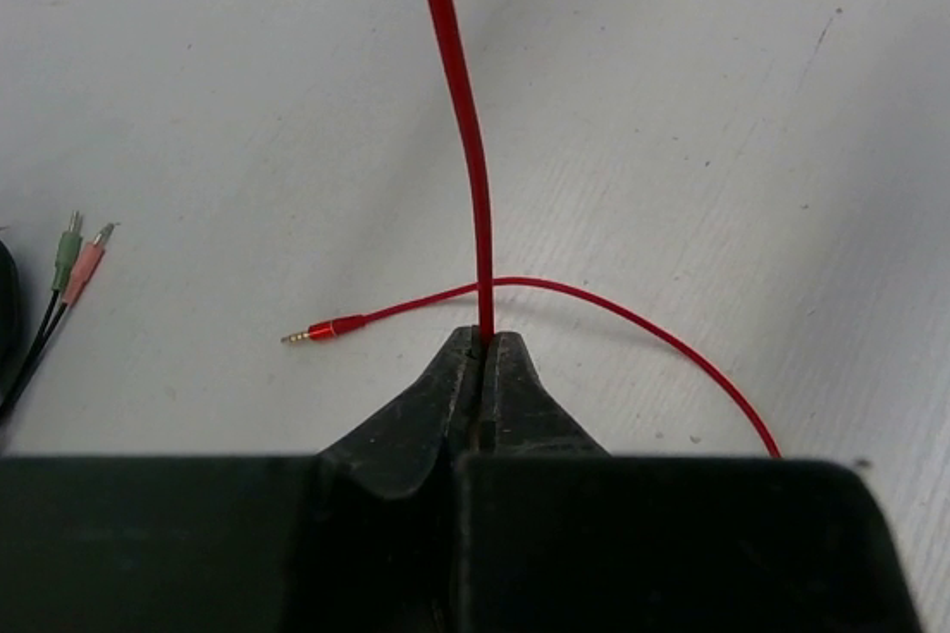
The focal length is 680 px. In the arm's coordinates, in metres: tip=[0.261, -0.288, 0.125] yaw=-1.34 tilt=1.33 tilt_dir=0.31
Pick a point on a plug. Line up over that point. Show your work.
Plug: at (327, 329)
Where the gripper would land: (589, 439)
Gap right in the image ~ -0.113 m
Gap up in the image ~ 0.052 m
Image right, in the arm's axes = (cos(yaw), sin(yaw)) = (cos(-1.34), sin(-1.34)) = (0.229, -0.973)
Image up, in the arm's axes = (-sin(yaw), cos(yaw)) = (0.973, 0.229)
Move = gap right * image right + gap up * image up = -0.113 * (0.229, -0.973) + 0.052 * (0.973, 0.229) = (0.025, 0.122) m
New position = tip + move = (0.261, -0.288) + (0.025, 0.122) = (0.286, -0.166) m
Distance to move = sqrt(0.025**2 + 0.122**2) = 0.125 m
Already lined up (within 0.02 m)? 0.125 >= 0.02, so no
